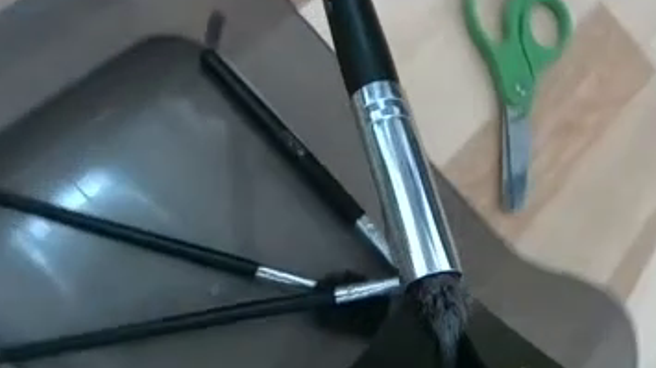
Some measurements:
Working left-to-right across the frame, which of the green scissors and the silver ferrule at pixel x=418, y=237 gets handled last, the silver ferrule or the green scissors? The green scissors
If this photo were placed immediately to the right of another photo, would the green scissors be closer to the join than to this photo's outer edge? No
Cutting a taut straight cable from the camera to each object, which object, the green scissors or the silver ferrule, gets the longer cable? The green scissors
